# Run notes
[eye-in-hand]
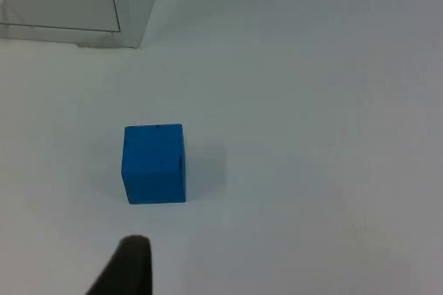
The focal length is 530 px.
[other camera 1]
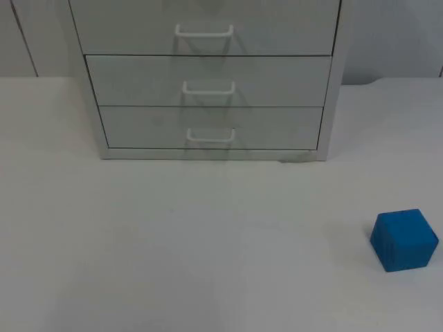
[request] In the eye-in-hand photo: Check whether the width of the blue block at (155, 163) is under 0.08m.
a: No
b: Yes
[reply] b
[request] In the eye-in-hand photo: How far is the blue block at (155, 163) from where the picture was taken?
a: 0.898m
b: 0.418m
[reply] b
